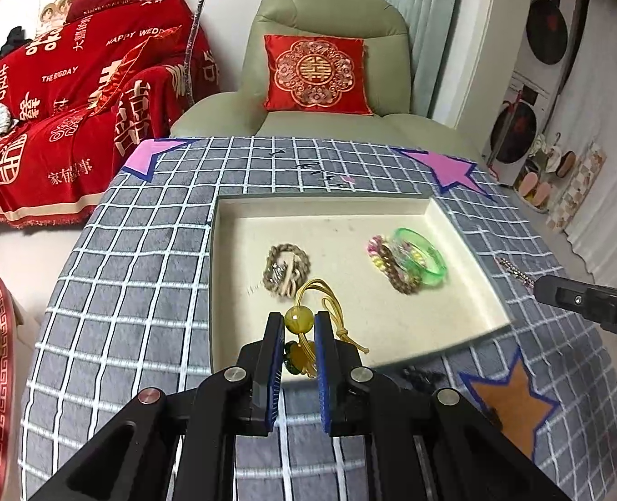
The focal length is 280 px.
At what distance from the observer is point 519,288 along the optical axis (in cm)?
31.0

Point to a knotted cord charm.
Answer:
[329, 301]

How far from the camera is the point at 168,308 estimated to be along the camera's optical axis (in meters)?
0.234

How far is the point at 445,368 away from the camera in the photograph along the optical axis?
8.94 inches

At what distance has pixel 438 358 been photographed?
0.234m

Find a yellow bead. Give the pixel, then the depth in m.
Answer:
(299,317), 0.123 m

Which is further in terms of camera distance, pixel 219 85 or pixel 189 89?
pixel 219 85

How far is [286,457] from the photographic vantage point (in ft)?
0.534

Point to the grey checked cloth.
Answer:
[124,301]

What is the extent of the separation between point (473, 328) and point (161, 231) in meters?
0.371

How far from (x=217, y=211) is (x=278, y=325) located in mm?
222

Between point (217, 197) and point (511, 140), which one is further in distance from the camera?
point (511, 140)

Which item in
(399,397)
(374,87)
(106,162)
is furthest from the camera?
(374,87)

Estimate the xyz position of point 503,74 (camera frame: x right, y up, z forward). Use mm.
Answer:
(941, 833, 898)

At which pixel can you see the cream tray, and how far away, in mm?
(465, 251), 309 mm

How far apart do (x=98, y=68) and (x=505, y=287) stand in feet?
5.835

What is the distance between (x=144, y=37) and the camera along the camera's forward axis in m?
0.923

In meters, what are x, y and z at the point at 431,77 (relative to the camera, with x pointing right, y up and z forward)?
(0.616, 0.848, 1.100)

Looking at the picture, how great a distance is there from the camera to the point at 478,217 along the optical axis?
1.364 ft

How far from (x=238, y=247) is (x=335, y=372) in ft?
0.776

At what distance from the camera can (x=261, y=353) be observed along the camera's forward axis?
0.280 ft
